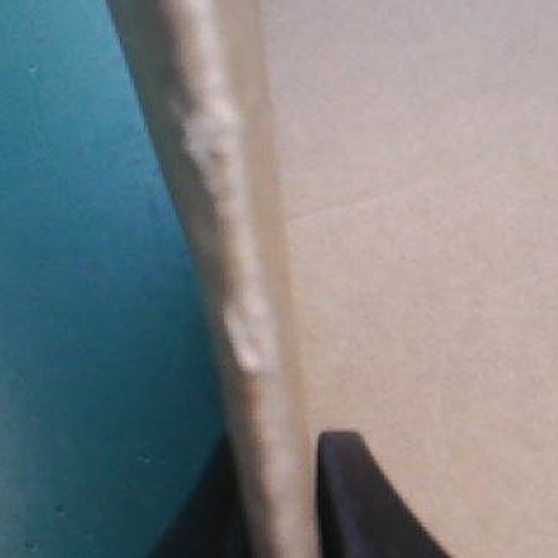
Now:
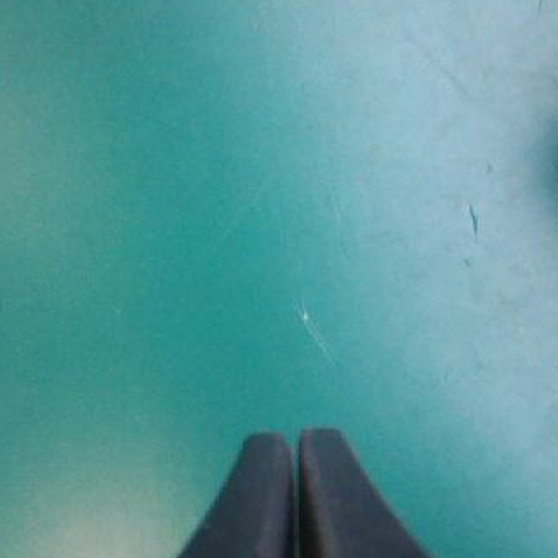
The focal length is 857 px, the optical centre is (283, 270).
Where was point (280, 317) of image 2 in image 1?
out of view
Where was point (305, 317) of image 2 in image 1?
out of view
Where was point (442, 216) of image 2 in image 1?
out of view
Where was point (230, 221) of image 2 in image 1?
out of view
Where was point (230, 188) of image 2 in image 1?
out of view
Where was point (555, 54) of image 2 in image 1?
out of view
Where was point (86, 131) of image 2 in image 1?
out of view
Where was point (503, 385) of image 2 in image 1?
out of view
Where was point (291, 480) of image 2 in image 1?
on the gripper
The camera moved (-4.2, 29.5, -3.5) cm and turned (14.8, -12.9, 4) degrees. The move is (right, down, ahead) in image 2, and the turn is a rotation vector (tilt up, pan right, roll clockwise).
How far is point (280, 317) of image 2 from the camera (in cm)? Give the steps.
In image 1: out of view, so can't triangulate
Depth by eye ≈ 25.6 cm
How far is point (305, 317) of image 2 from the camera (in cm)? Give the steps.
In image 1: out of view, so can't triangulate
Depth by eye ≈ 25.6 cm
